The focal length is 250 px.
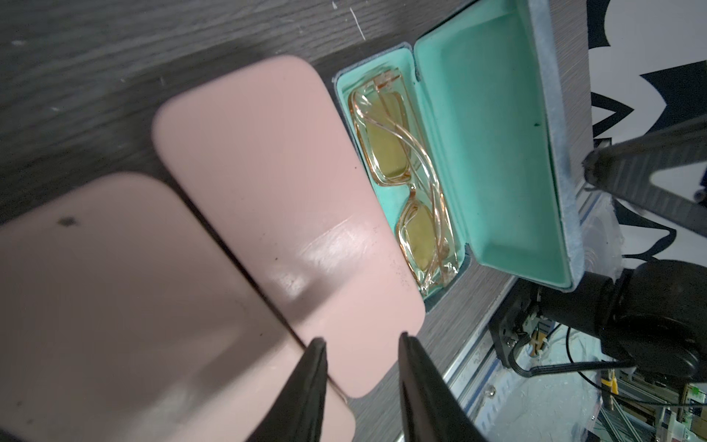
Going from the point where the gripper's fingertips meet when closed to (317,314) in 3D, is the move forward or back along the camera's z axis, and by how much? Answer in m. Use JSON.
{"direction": "forward", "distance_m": 0.018}

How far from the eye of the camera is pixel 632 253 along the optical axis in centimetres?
49.3

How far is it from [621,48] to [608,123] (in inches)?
4.25

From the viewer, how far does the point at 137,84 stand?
9.5cm

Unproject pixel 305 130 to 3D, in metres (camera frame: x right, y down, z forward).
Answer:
(-0.022, -0.032, 0.102)

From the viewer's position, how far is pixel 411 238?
0.17 m

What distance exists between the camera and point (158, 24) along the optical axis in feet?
0.32

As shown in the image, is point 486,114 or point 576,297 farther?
point 576,297

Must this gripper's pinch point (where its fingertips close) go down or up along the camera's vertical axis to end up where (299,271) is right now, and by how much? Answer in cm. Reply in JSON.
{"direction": "up", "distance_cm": 2.7}

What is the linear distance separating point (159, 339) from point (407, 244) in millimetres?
136

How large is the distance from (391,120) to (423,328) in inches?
6.17

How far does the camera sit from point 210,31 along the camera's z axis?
0.11 meters

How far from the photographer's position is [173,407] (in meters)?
0.09

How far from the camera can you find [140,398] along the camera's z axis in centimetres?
8.0

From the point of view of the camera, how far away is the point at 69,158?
0.09 meters

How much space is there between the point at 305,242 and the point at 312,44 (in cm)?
9.9

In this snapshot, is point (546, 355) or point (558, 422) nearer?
point (546, 355)

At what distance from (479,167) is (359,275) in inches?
4.11

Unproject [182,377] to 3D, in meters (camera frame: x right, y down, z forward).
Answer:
(-0.062, 0.053, 0.086)

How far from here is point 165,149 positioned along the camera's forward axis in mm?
79

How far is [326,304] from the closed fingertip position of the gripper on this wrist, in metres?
0.03

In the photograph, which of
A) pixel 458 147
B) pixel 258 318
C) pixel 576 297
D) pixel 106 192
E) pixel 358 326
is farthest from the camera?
pixel 576 297

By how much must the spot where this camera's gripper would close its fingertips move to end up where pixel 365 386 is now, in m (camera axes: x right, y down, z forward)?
(0.003, 0.039, 0.041)

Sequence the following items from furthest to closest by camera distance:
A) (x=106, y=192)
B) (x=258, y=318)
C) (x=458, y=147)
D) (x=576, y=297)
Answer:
(x=576, y=297) → (x=458, y=147) → (x=258, y=318) → (x=106, y=192)

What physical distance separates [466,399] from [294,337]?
23.4cm

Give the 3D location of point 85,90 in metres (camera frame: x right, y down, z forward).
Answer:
(-0.098, -0.041, 0.088)

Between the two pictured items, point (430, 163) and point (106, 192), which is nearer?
point (106, 192)
